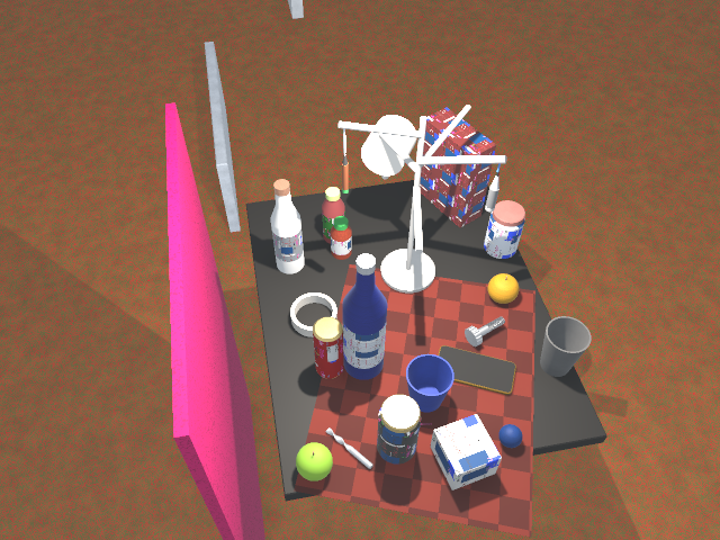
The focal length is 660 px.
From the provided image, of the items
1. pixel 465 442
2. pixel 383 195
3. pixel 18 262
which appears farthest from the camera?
pixel 18 262

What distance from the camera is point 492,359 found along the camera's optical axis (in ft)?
4.117

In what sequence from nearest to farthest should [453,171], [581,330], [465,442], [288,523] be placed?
[465,442]
[581,330]
[453,171]
[288,523]

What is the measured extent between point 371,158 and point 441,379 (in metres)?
0.439

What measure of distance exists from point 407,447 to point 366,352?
0.178m

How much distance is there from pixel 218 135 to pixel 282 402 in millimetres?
1606

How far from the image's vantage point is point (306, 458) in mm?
1076

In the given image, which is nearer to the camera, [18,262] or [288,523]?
[288,523]

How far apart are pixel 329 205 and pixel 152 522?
1.228 m

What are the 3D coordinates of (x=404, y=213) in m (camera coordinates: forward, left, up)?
(1.509, -0.101, 0.130)

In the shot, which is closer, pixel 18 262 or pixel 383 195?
pixel 383 195

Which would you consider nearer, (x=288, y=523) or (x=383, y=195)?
(x=383, y=195)

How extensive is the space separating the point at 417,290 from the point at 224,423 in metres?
0.473

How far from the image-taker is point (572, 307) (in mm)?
2504

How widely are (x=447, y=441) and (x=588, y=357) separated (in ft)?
4.739

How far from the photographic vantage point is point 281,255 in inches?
53.19

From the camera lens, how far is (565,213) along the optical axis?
281.7 cm

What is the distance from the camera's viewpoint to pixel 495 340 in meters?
1.292

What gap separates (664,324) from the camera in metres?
2.460

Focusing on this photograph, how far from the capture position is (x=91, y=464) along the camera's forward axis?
2.090 m

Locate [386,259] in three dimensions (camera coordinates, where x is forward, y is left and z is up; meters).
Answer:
(1.402, -0.056, 0.023)

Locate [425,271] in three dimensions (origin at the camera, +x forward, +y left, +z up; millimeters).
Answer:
(1381, -137, -4)

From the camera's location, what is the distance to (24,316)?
245.2 centimetres
